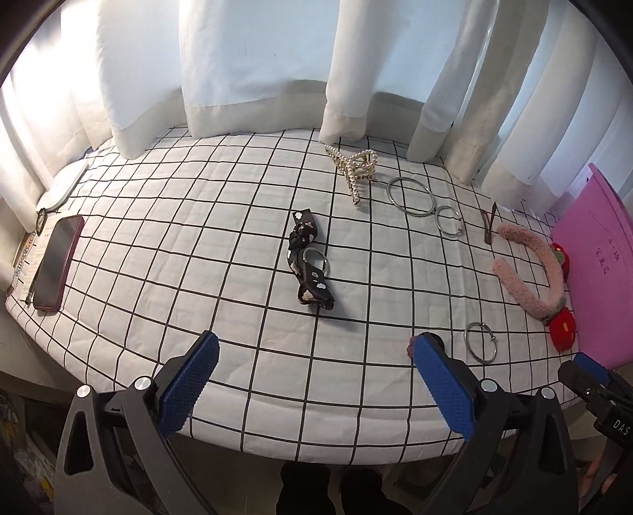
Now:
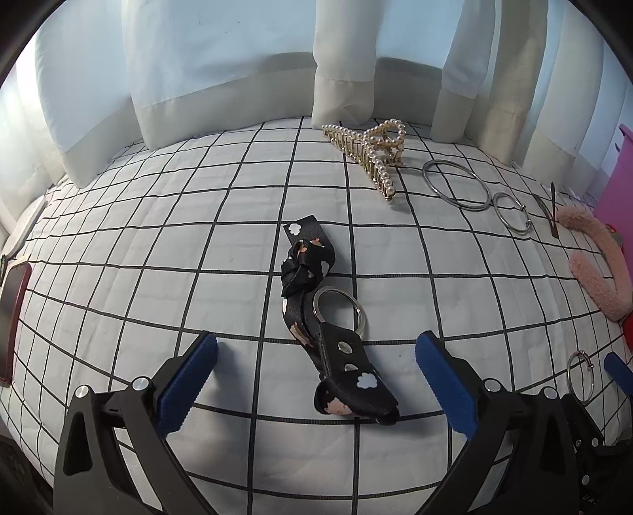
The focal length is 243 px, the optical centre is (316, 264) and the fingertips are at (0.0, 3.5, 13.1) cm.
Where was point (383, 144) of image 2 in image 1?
[361, 166]
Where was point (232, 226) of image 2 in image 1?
[261, 209]
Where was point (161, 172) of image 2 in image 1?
[207, 160]
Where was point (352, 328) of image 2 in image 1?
[321, 269]
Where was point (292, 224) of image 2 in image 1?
[297, 212]
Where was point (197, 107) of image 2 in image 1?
[236, 114]
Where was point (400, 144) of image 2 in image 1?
[371, 168]
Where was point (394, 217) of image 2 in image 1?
[357, 215]
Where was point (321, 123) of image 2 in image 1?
[325, 142]
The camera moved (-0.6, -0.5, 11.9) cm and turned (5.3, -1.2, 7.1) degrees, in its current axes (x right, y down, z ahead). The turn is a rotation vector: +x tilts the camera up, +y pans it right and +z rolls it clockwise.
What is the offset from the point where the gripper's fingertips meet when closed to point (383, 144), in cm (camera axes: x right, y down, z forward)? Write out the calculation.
Same point in image 1: (361, 166)
Lens distortion: too large to triangulate
Depth by eye ≈ 16.9 cm
Right of the camera ≈ 5.3 cm
Down from the camera ≈ -9.4 cm
From the fingertips = (right, down, depth) - fingertips = (5.3, -9.4, 16.9) - (0.0, 3.5, 13.1) = (5.3, -12.9, 3.8) cm
Between the fingers? no
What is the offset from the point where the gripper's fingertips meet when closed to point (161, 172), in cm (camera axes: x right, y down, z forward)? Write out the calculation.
Same point in image 1: (207, 160)
Lens distortion: too large to triangulate
Depth by eye ≈ 20.2 cm
Right of the camera ≈ -16.3 cm
Down from the camera ≈ -9.7 cm
From the fingertips = (right, down, depth) - fingertips = (-16.3, -9.7, 20.2) - (0.0, 3.5, 13.1) = (-16.3, -13.2, 7.1) cm
Between the fingers? no
